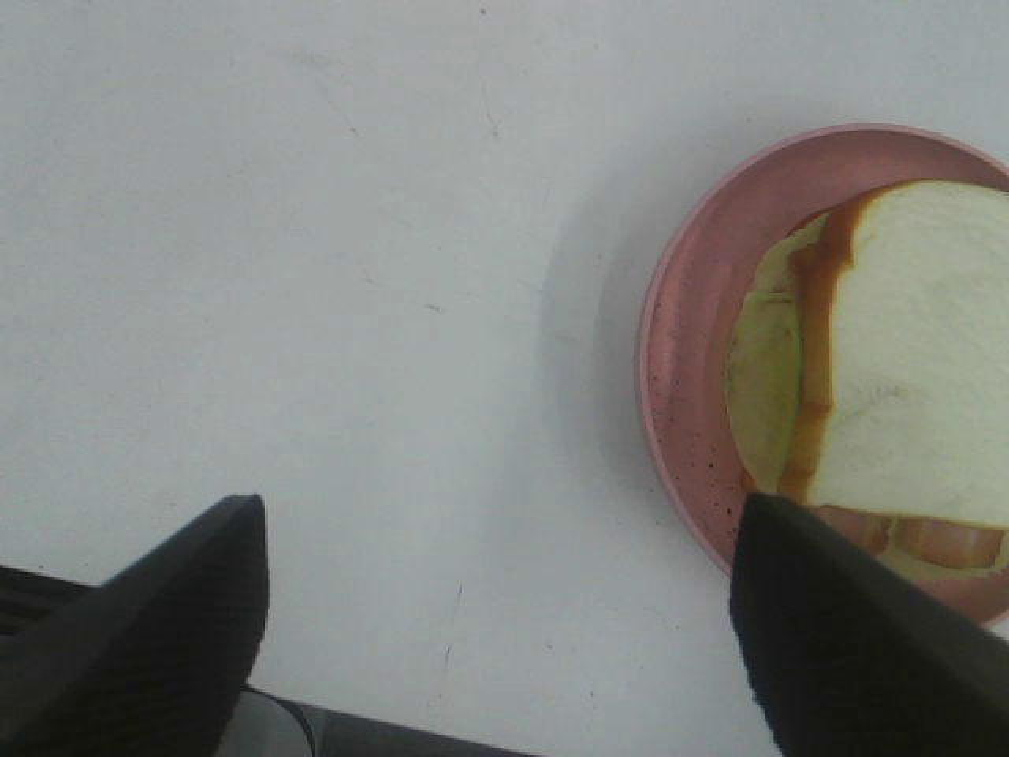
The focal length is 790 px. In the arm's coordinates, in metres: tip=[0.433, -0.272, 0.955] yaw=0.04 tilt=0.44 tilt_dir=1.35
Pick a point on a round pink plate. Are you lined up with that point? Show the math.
Round pink plate: pixel (811, 172)
Going straight down, the gripper lands at: (433, 454)
Gap right in the picture ≈ 0.156 m
Gap up in the picture ≈ 0.118 m
Picture right, in the arm's axes = (cos(yaw), sin(yaw)) = (cos(0.04), sin(0.04)) = (0.999, 0.040)
Picture up, in the arm's axes = (-sin(yaw), cos(yaw)) = (-0.040, 0.999)
Move = gap right × picture right + gap up × picture up = 0.156 × (0.999, 0.040) + 0.118 × (-0.040, 0.999) = (0.151, 0.124) m
Target = tip + move = (0.433, -0.272) + (0.151, 0.124) = (0.584, -0.148) m
Length of the move = √(0.151² + 0.124²) = 0.195 m
Lined up (within 0.02 m)? 0.195 ≥ 0.02, so no
